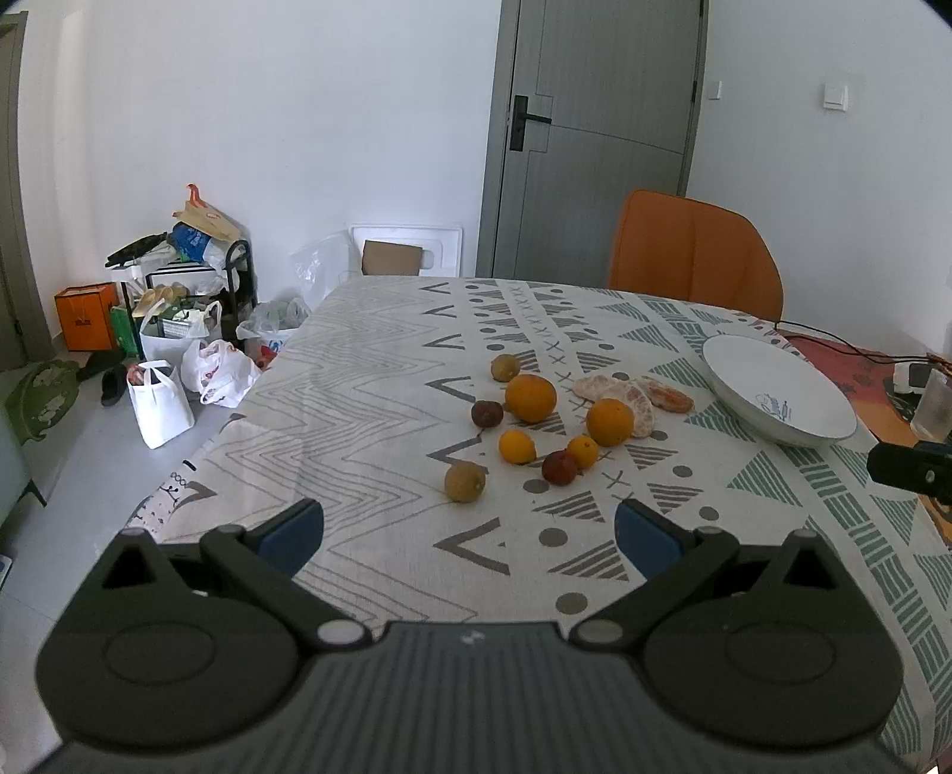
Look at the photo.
Question: To push the white plate located at column 774, row 390 off the nearer of the photo's left and right edges, which side of it do I poke, right or left?
Answer: Left

Question: If the small brown fruit located at column 464, row 482 were moved slightly rightward in the frame, would it get farther from the orange located at column 610, row 420 in the image?
Answer: No

